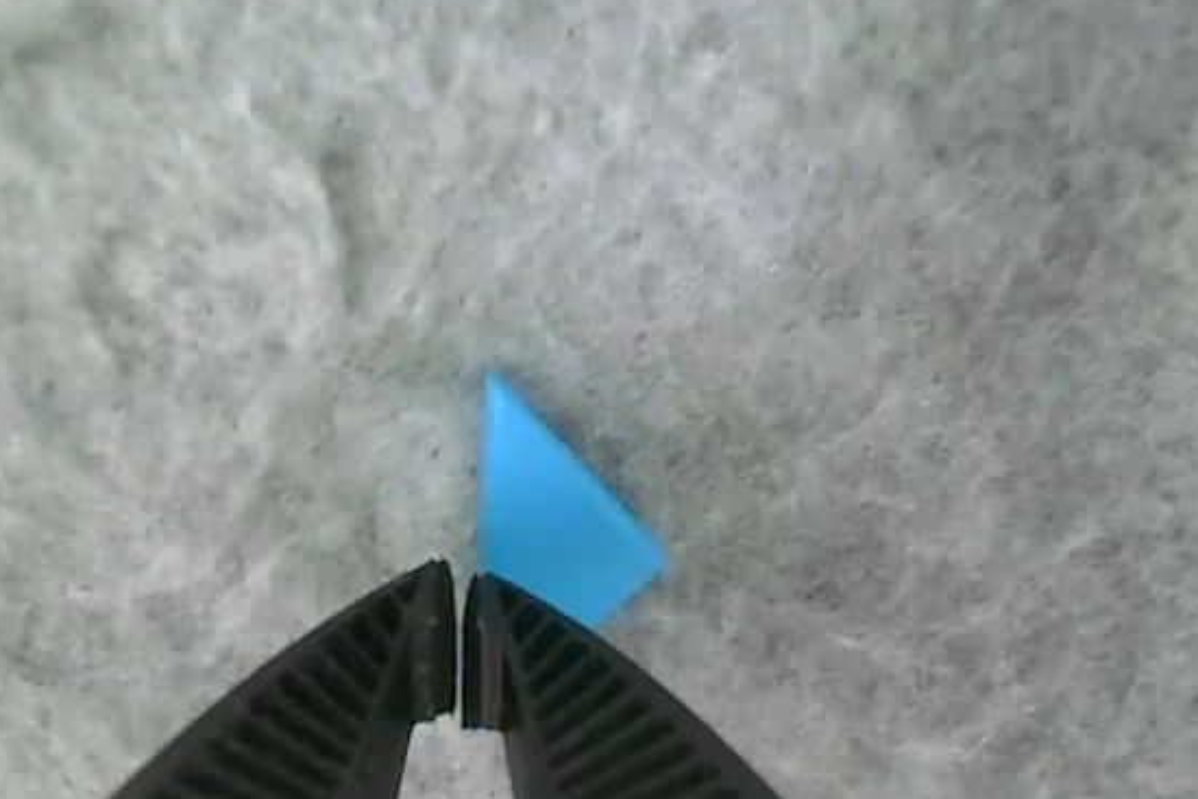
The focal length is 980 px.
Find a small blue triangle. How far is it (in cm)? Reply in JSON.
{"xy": [558, 534], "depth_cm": 12.5}
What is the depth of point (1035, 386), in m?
0.136
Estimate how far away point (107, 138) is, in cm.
11.5
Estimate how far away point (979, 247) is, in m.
0.130
